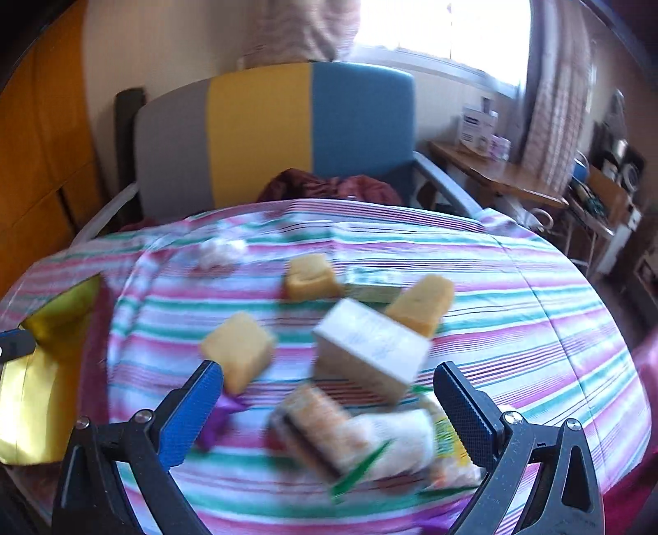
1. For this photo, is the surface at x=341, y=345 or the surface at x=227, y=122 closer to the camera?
In the depth comparison of the surface at x=341, y=345 and the surface at x=227, y=122, the closer one is the surface at x=341, y=345.
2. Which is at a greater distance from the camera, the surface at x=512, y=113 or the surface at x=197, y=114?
Depth comparison of the surface at x=512, y=113 and the surface at x=197, y=114: the farther is the surface at x=512, y=113.
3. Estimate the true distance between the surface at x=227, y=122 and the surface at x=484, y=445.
The segment joining the surface at x=227, y=122 and the surface at x=484, y=445 has a length of 98.1 cm.
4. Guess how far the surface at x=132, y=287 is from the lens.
From where the picture was taken, the surface at x=132, y=287 is about 30.9 cm away.
